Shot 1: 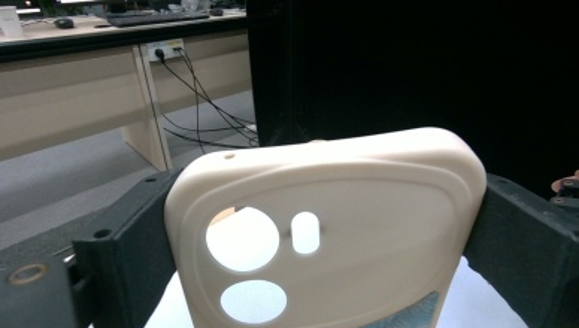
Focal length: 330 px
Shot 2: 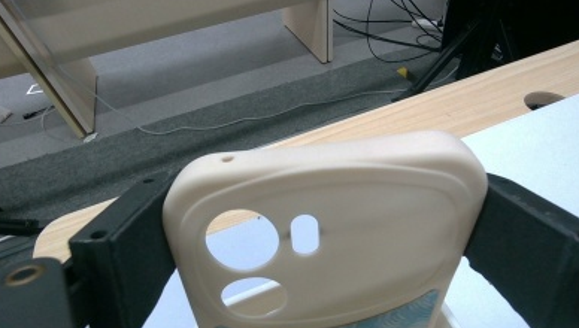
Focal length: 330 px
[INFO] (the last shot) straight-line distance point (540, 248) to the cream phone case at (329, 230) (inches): 1.8
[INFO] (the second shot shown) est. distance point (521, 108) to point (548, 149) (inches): 3.6
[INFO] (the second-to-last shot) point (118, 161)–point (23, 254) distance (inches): 27.4
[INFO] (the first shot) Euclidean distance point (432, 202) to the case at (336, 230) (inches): 1.0
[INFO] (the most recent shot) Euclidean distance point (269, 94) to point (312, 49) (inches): 16.0
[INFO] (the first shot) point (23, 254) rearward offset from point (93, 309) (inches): 48.3
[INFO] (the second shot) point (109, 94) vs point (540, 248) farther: point (109, 94)
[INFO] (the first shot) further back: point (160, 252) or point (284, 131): point (284, 131)
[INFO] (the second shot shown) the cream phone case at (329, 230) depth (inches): 3.1
